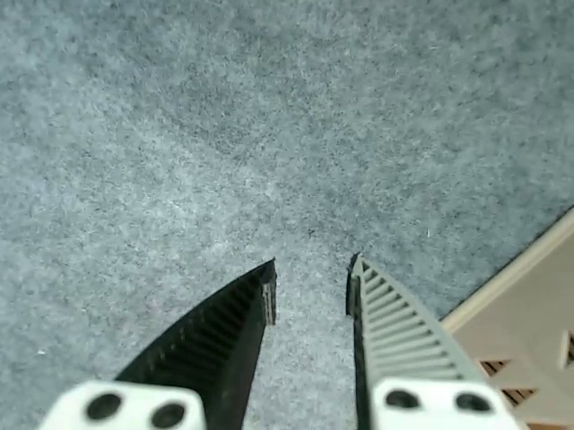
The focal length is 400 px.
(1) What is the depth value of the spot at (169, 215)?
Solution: 16.0 centimetres
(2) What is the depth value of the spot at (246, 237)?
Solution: 16.3 centimetres
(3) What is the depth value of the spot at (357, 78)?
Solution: 14.7 centimetres
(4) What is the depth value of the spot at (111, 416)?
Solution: 7.0 centimetres
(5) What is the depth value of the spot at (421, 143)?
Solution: 15.3 centimetres
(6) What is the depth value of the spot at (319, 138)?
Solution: 15.2 centimetres
